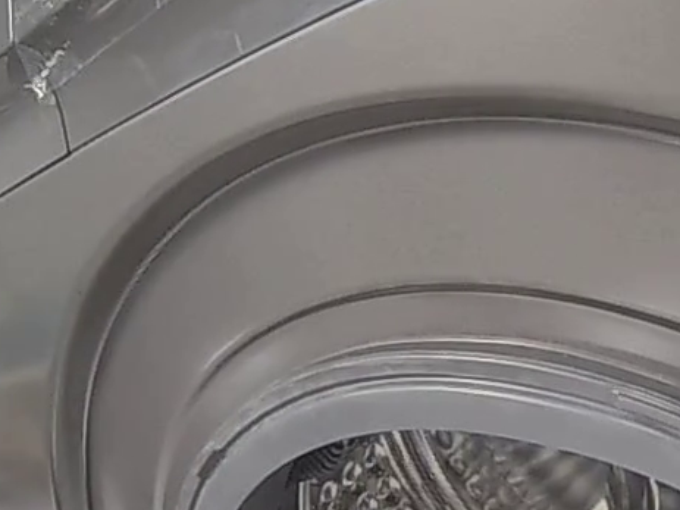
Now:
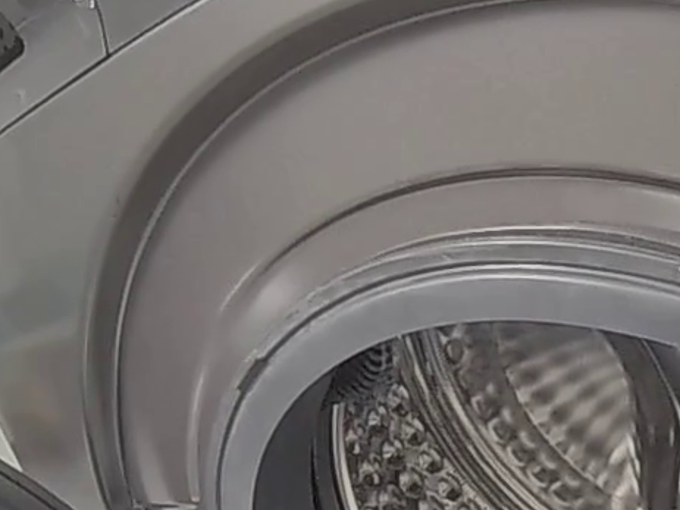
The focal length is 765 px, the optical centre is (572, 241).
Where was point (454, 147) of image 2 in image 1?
[397, 261]
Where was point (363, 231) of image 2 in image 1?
[314, 335]
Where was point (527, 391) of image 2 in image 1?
[503, 455]
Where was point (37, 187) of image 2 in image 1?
[6, 270]
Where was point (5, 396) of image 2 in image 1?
out of view
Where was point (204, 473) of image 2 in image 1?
out of view
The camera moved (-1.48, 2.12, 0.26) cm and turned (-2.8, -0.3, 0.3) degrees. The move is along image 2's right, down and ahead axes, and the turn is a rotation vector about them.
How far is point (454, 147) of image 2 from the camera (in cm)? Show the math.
In image 1: (397, 261)
Lens distortion: small
Corrected for the turn = (397, 261) rotated by (2.8, 0.3, -0.3) degrees = (401, 225)
Parallax in y = 225 - 147 = 78 px
Pixels from centre = 225 - 241 = -16 px
Depth = (focal length * move down - pixels from centre * move ahead) / parallax = (765 * 2.12 - (-16) * 0.26) / 78 = (1621.8 - (-4.16)) / 78 = 1625.96 / 78 = 20.8 cm
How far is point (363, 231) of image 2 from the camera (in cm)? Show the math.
In image 1: (314, 335)
Lens distortion: too large to triangulate
Estimated depth ≈ 22.7 cm
